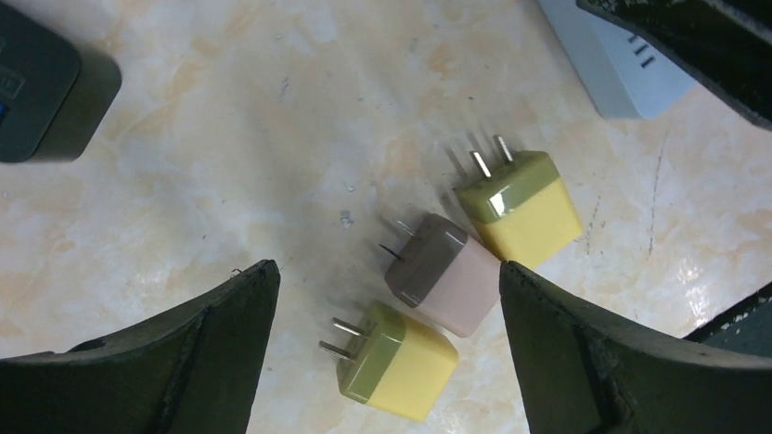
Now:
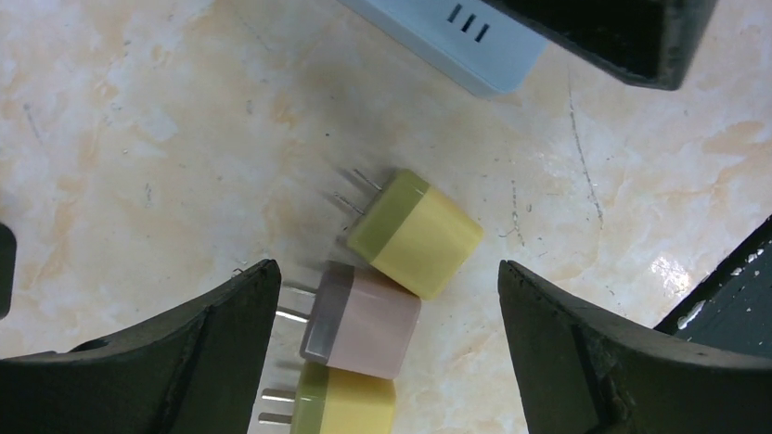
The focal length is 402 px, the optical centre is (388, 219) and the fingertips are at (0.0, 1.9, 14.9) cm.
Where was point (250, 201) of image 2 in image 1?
[380, 132]
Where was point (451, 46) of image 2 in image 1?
[620, 62]
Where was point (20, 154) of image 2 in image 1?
out of view
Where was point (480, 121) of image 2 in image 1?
[594, 135]
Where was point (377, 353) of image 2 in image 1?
[462, 309]
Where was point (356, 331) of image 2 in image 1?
[452, 284]
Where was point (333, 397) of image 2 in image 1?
[409, 341]
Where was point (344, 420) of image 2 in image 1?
[411, 365]
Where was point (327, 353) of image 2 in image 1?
[420, 298]
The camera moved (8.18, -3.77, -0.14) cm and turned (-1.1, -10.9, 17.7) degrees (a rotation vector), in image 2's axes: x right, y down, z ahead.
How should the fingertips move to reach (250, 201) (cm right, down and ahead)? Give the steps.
In image 1: (380, 132)
Lens distortion: small
Corrected for the turn = (380, 132) rotated by (1.1, 10.9, -17.7) degrees = (428, 118)
Disparity in x = 428 - 250 = 178 px
Pixels from centre = 428 - 388 = 40 px
Depth = (focal length * move right - pixels from centre * move ahead) / disparity = (402 * 8.18 - 40 * (-0.14)) / 178 = (3288.36 - (-5.6)) / 178 = 3293.96 / 178 = 18.5 cm
Right of the camera = (x - centre x) * depth / focal length = (250 - 388) * 18.5 / 402 = -6.4 cm
Down from the camera = (y - centre y) * depth / focal length = (201 - 219) * 18.5 / 402 = -0.8 cm
From the fingertips = (right, down, depth) - fingertips = (-6.4, -0.8, 18.5) - (0.0, 1.9, 14.9) = (-6.4, -2.7, 3.6) cm
Between the fingers? no
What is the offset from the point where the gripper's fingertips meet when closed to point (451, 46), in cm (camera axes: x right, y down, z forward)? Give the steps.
In image 1: (620, 62)
Lens distortion: small
Corrected for the turn = (620, 62) rotated by (1.1, 10.9, -17.7) degrees = (665, -53)
Disparity in x = 665 - 451 = 214 px
Pixels from centre = 665 - 388 = 277 px
Depth = (focal length * move right - pixels from centre * move ahead) / disparity = (402 * 8.18 - 277 * (-0.14)) / 214 = (3288.36 - (-38.78)) / 214 = 3327.14 / 214 = 15.5 cm
Right of the camera = (x - centre x) * depth / focal length = (451 - 388) * 15.5 / 402 = 2.4 cm
Down from the camera = (y - centre y) * depth / focal length = (46 - 219) * 15.5 / 402 = -6.7 cm
From the fingertips = (right, down, depth) - fingertips = (2.4, -6.7, 15.5) - (0.0, 1.9, 14.9) = (2.4, -8.6, 0.6) cm
Between the fingers? no
